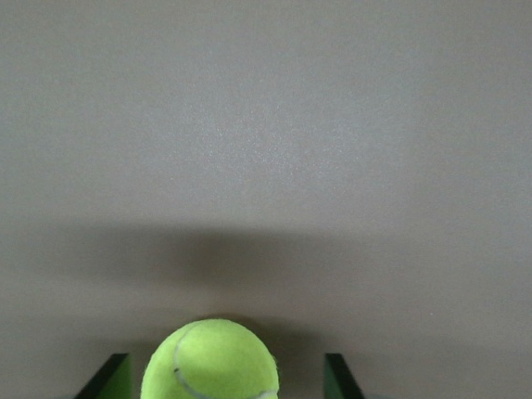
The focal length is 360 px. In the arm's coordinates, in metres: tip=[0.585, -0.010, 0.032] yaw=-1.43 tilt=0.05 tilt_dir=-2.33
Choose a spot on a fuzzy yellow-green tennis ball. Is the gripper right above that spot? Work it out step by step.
Fuzzy yellow-green tennis ball: pixel (209, 382)
Where the gripper would land: (227, 362)
Offset right in the image ≈ -0.007 m
Offset up in the image ≈ -0.001 m
Image right, in the arm's axes = (cos(yaw), sin(yaw)) = (cos(-1.43), sin(-1.43)) = (0.140, -0.990)
Image up, in the arm's axes = (-sin(yaw), cos(yaw)) = (0.990, 0.140)
Move = offset right * image right + offset up * image up = -0.007 * (0.140, -0.990) + (-0.001) * (0.990, 0.140) = (-0.002, 0.007) m
Goal = tip + move = (0.585, -0.010) + (-0.002, 0.007) = (0.583, -0.003) m
Distance to move = sqrt((-0.002)^2 + 0.007^2) = 0.007 m
Lined up (within 0.02 m)? 0.007 < 0.02, so yes
